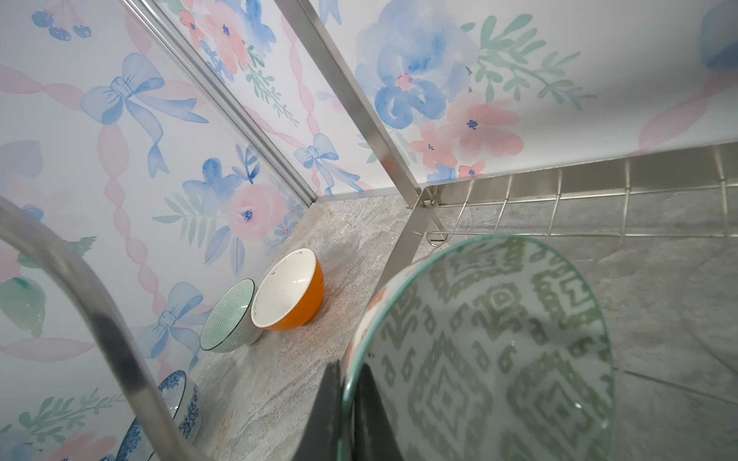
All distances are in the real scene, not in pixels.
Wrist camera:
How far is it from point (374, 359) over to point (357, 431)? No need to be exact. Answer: 0.03 m
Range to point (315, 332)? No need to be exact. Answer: 0.34 m
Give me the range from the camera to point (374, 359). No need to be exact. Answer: 0.10 m
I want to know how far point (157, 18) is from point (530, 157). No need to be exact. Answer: 0.66 m
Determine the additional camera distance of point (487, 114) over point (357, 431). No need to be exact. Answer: 0.24 m
